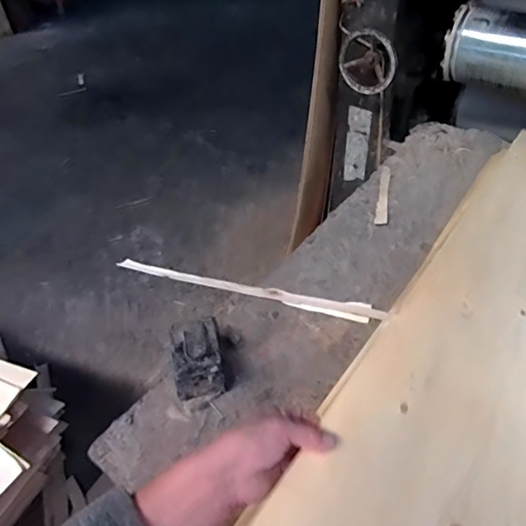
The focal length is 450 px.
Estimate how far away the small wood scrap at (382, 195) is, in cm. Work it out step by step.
Endpoints: (384, 165), (381, 226)
Physical span ≈ 15.0 cm
Span in the image = √((384 - 381)² + (226 - 165)²) = 61 px
Distance from the camera = focal length · physical span / span in the image = 450 · 15.0 / 61 = 110.7 cm
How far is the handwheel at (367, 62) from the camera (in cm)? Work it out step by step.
Endpoints: (368, 28), (368, 96)
Physical span ≈ 18.1 cm
Span in the image = 96 - 28 = 68 px
Distance from the camera = focal length · physical span / span in the image = 450 · 18.1 / 68 = 119.8 cm
